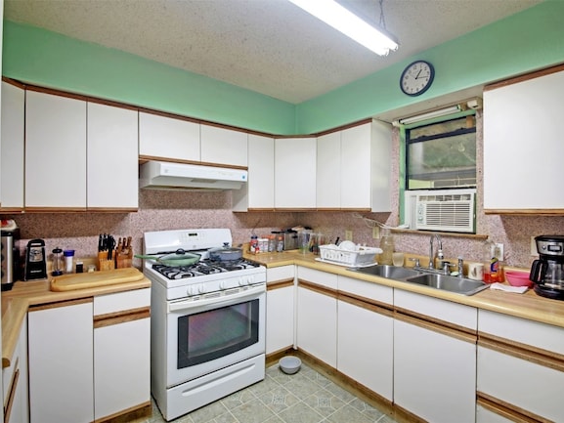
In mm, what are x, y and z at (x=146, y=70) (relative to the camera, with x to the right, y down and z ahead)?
(-1081, -1119, 2368)

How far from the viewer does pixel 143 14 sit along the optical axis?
1.84m

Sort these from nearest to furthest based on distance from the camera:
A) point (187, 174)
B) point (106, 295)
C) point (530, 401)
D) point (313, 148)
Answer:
point (530, 401) → point (106, 295) → point (187, 174) → point (313, 148)

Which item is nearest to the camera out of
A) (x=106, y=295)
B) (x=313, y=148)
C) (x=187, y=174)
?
(x=106, y=295)

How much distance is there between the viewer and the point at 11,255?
1.82 meters

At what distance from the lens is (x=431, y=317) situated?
1.80 metres

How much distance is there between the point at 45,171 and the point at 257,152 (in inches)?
66.5

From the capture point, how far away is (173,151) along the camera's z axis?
96.2 inches

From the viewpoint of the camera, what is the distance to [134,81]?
2.31 metres

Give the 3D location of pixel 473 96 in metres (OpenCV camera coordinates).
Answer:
(1.37, -0.82, 2.16)

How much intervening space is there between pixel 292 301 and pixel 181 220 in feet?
4.17

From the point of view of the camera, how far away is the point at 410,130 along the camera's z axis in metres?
2.77

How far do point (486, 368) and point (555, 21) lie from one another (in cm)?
194

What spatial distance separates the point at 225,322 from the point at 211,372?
347 millimetres

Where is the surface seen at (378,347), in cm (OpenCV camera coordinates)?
(67, 94, 207)

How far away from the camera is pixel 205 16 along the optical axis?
1.86 metres

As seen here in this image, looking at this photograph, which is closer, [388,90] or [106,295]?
[106,295]

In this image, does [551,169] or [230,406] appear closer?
[551,169]

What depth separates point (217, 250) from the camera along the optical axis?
2.70 metres

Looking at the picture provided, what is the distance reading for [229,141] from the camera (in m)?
2.77

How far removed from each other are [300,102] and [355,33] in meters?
1.82

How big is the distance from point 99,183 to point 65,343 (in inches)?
41.2

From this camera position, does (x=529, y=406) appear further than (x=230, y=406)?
No
